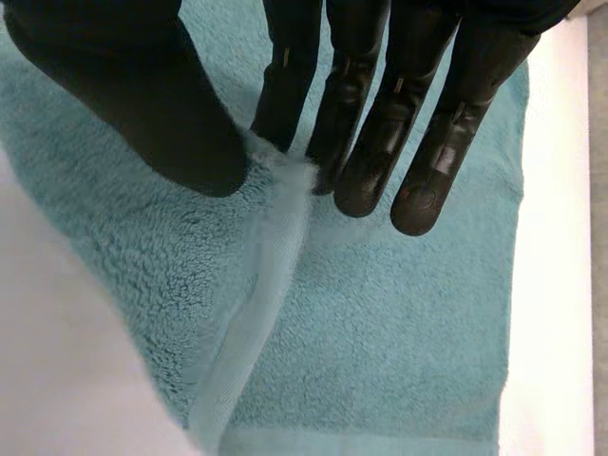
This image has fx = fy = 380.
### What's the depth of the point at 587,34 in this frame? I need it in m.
roughly 0.652 m

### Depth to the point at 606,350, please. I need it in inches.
roughly 20.3 in

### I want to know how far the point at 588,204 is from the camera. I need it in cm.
roughly 57.2 cm

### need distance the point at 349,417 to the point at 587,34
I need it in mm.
roughly 788 mm

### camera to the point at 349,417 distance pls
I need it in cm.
roughly 20.6 cm

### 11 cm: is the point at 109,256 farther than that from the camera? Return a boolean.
true

